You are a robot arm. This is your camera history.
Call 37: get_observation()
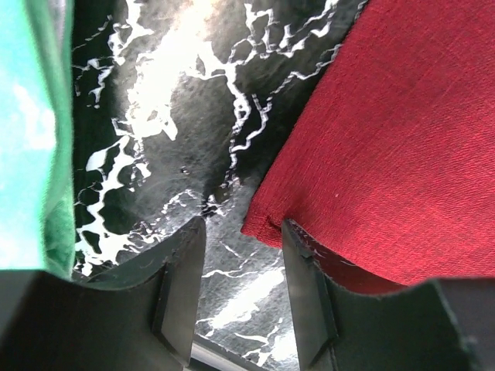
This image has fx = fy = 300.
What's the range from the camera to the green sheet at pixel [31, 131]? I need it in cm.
10.5 centimeters

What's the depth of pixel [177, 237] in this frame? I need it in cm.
11.6 centimeters

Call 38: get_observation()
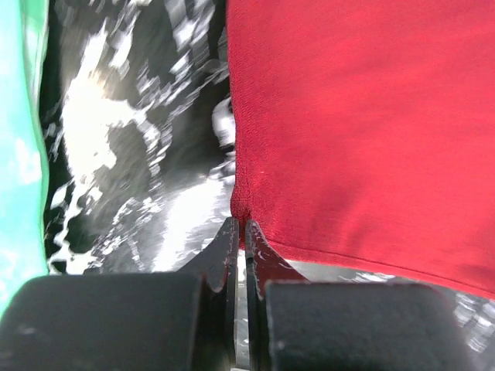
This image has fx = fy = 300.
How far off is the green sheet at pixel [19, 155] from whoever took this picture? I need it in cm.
16.7 centimeters

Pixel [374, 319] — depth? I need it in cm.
3.1 centimeters

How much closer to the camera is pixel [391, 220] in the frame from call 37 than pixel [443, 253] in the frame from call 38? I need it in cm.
10.5 centimeters

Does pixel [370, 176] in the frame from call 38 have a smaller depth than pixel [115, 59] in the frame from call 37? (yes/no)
No

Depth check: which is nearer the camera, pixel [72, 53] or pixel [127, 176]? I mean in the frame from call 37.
Pixel [72, 53]

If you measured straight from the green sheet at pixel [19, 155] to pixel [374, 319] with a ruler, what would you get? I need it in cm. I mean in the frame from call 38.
19.9 centimeters

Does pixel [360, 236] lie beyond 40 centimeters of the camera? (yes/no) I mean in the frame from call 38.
No

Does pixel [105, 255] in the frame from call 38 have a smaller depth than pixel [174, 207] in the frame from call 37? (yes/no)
No

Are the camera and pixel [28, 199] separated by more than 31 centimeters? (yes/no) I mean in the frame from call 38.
No

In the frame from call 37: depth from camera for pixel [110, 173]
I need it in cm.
14.7 centimeters

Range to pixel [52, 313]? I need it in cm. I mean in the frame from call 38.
3.1 centimeters

